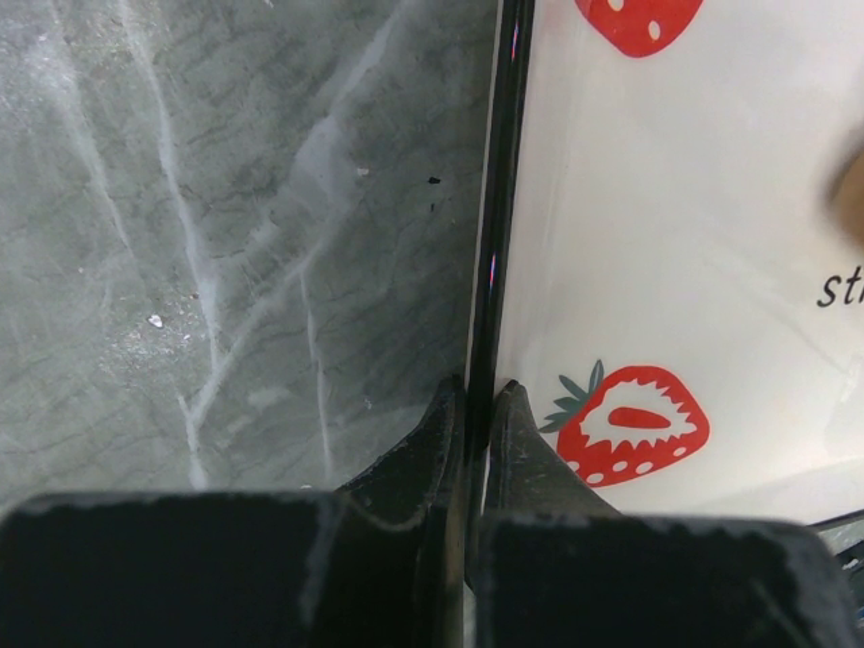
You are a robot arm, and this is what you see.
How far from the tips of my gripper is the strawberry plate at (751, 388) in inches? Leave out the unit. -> 3.7
